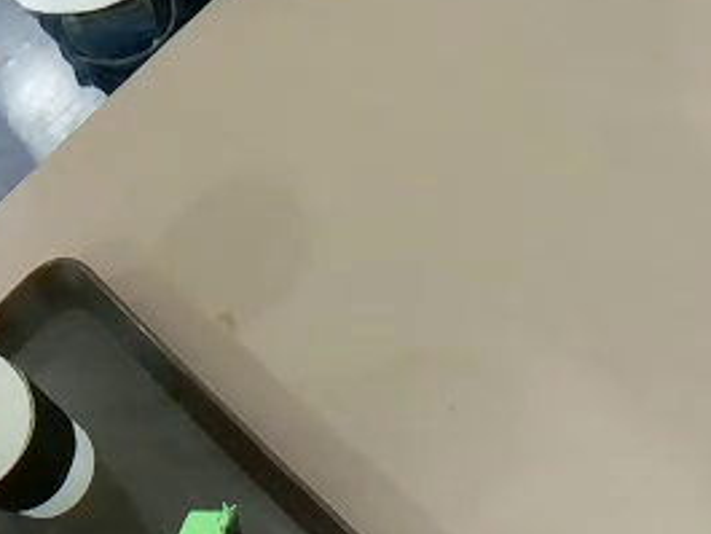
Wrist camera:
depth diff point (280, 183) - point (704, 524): 12.4 cm
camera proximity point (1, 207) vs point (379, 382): Point (379, 382)
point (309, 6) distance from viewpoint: 64.5 cm
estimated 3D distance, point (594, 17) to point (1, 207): 41.0 cm
